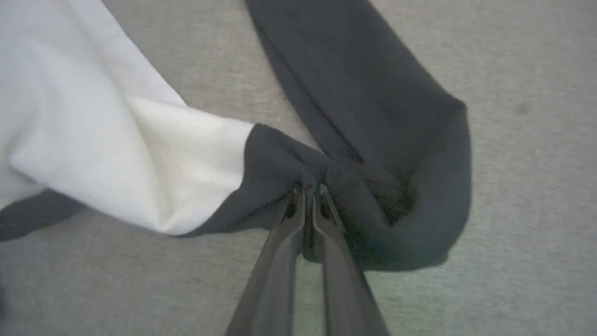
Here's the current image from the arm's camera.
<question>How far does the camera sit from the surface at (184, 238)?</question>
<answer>roughly 0.111 metres</answer>
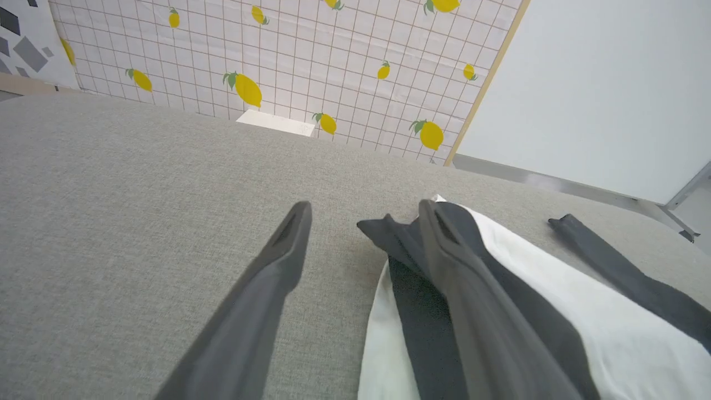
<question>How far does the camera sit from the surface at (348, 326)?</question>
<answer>roughly 0.179 metres</answer>
